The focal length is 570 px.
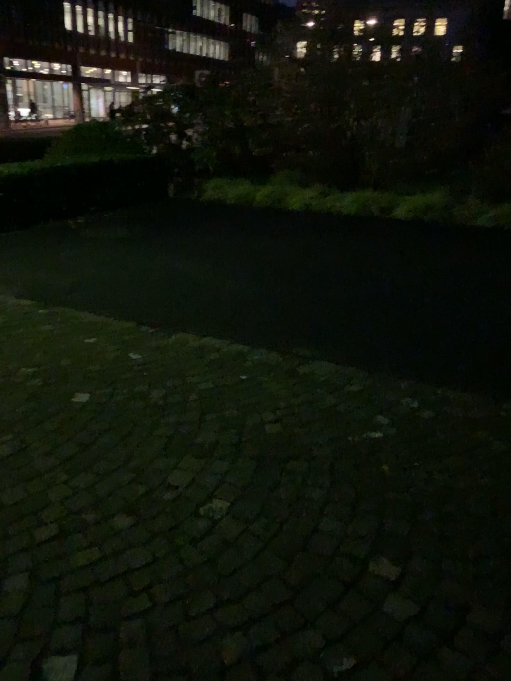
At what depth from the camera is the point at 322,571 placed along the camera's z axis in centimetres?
182

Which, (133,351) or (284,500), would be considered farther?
(133,351)

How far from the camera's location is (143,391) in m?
2.97

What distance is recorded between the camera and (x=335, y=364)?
3.41 m

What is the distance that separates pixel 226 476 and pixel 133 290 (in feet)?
8.86

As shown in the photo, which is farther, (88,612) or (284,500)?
(284,500)

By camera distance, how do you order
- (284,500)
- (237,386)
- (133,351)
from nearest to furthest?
(284,500) < (237,386) < (133,351)

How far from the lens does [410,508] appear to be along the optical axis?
214 cm

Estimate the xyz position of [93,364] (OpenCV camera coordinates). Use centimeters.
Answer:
(-93, 18, 326)

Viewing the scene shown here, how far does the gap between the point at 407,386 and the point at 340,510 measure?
1242 millimetres

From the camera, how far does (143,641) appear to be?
5.12ft

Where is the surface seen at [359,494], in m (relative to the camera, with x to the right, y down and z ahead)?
(0.41, 0.63, 2.20)

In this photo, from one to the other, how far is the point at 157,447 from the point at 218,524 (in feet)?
1.90

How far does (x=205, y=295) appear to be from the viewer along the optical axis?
461cm

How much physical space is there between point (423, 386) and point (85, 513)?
6.39ft

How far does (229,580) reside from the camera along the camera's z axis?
1.78 m

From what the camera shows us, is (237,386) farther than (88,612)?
Yes

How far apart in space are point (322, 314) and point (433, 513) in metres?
2.31

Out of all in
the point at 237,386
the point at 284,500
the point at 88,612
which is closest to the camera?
the point at 88,612

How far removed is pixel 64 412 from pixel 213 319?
1.56m

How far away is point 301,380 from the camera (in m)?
3.17

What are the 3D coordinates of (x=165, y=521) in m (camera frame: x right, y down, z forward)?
(-0.32, 0.67, 2.03)

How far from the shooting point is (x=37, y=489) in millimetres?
2178
